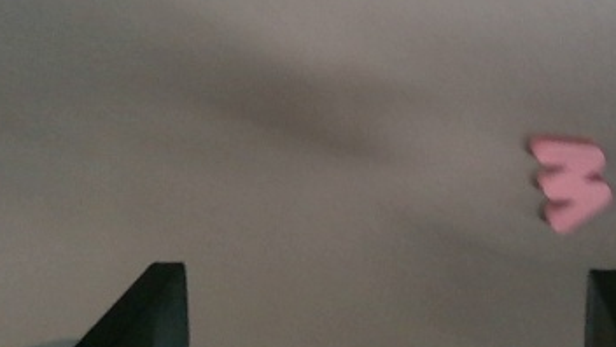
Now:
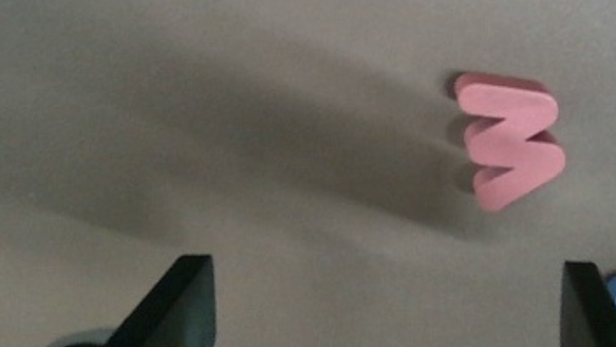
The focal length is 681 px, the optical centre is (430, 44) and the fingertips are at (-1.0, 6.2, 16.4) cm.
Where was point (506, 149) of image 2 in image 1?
[568, 188]
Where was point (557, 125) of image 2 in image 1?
[605, 169]
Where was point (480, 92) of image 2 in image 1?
[546, 146]
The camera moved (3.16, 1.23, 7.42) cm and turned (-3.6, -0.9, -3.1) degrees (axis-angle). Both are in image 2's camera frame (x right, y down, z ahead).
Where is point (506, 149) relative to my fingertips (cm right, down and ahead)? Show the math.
Same point in image 1: (568, 188)
Lens distortion: small
Corrected for the turn = (568, 188) rotated by (3.6, 0.9, 3.1) degrees = (571, 152)
Parallax in x = 571 - 506 = 65 px
Pixels from centre = 571 - 430 = 141 px
Depth = (focal length * move right - pixels from centre * move ahead) / parallax = (681 * 3.16 - 141 * 7.42) / 65 = (2151.96 - 1046.22) / 65 = 1105.74 / 65 = 17.0 cm
Right of the camera = (x - centre x) * depth / focal length = (506 - 430) * 17.0 / 681 = 1.9 cm
Down from the camera = (y - centre y) * depth / focal length = (149 - 44) * 17.0 / 681 = 2.6 cm
Offset = (right, down, depth) - fingertips = (1.9, 2.6, 17.0) - (-1.0, 6.2, 16.4) = (2.9, -3.6, 0.6) cm
Is that point where the fingertips would close? no
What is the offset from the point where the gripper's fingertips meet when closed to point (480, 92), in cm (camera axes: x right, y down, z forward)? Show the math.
Same point in image 1: (546, 146)
Lens distortion: small
Corrected for the turn = (546, 146) rotated by (3.6, 0.9, 3.1) degrees = (552, 109)
Parallax in x = 552 - 480 = 72 px
Pixels from centre = 552 - 430 = 122 px
Depth = (focal length * move right - pixels from centre * move ahead) / parallax = (681 * 3.16 - 122 * 7.42) / 72 = (2151.96 - 905.24) / 72 = 1246.72 / 72 = 17.3 cm
Right of the camera = (x - centre x) * depth / focal length = (480 - 430) * 17.3 / 681 = 1.3 cm
Down from the camera = (y - centre y) * depth / focal length = (92 - 44) * 17.3 / 681 = 1.2 cm
Offset = (right, down, depth) - fingertips = (1.3, 1.2, 17.3) - (-1.0, 6.2, 16.4) = (2.3, -5.0, 0.9) cm
Is that point where the fingertips would close? no
